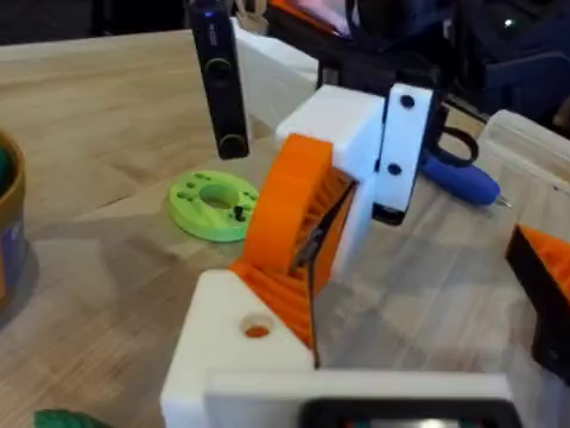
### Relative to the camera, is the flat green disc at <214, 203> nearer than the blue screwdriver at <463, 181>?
Yes

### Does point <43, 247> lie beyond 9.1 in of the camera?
Yes

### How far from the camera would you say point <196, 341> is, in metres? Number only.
0.129

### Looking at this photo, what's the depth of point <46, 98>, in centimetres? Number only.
51.4

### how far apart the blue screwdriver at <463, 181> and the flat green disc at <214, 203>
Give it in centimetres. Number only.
34.6

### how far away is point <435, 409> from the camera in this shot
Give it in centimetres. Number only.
9.0

